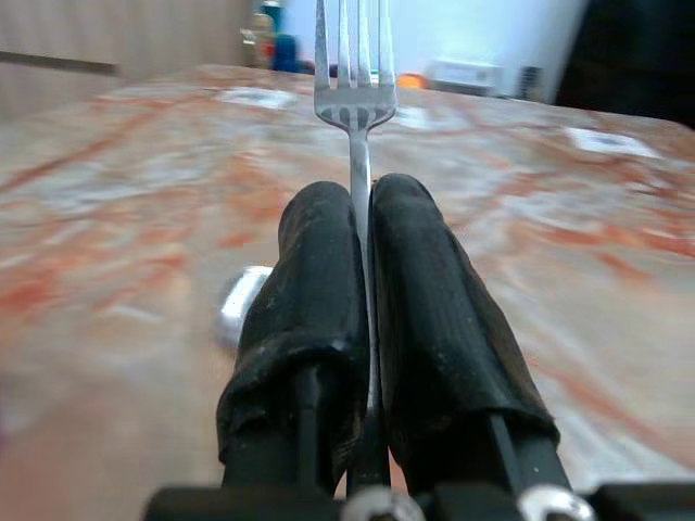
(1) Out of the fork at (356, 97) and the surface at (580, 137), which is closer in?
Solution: The fork at (356, 97).
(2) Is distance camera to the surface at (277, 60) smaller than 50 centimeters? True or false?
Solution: False.
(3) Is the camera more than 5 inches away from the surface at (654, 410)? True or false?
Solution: True.
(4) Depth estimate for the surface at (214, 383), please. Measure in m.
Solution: 0.21 meters.
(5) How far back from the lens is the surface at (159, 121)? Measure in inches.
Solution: 22 inches.
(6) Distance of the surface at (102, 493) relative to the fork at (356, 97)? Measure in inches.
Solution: 7 inches.
